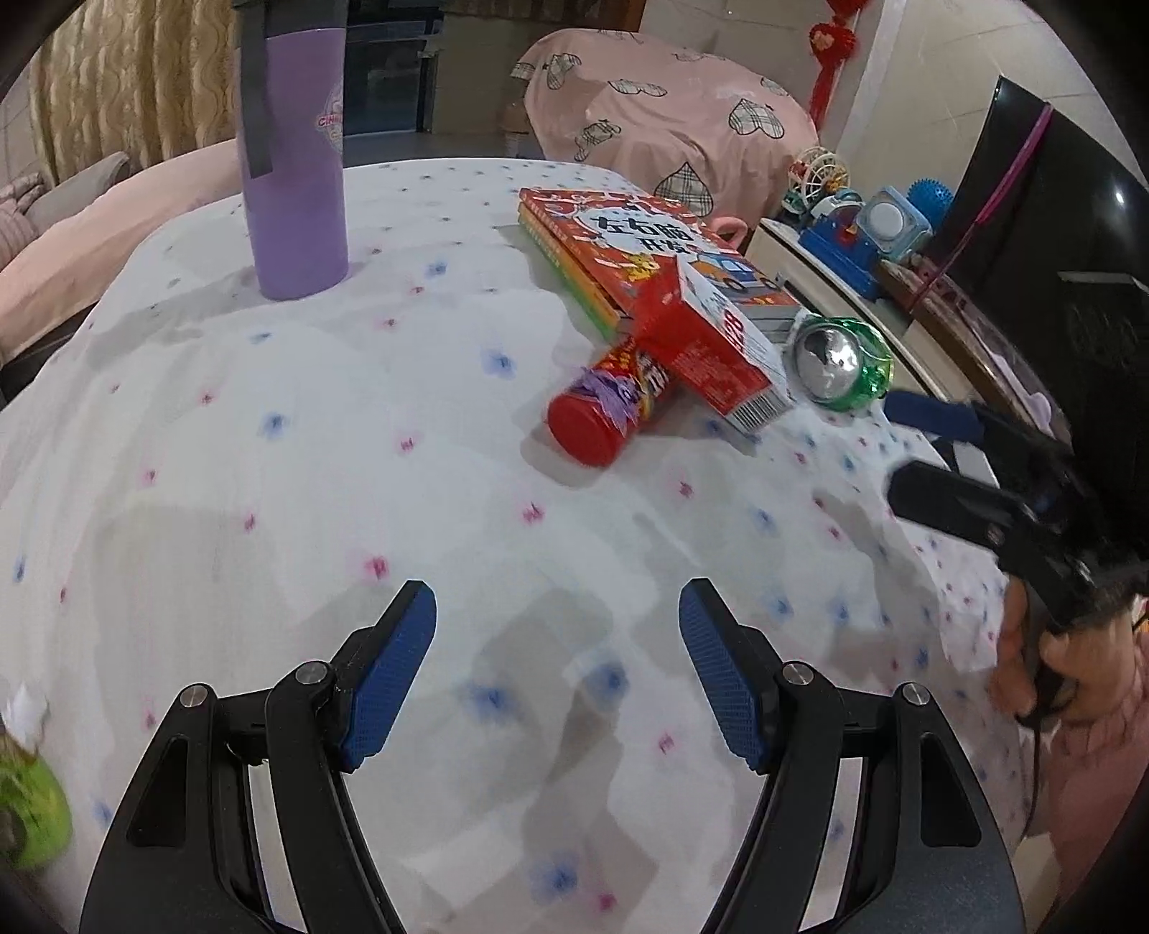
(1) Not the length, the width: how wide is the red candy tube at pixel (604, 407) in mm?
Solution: ~31 mm
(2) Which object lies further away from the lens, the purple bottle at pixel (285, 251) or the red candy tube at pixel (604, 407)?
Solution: The purple bottle
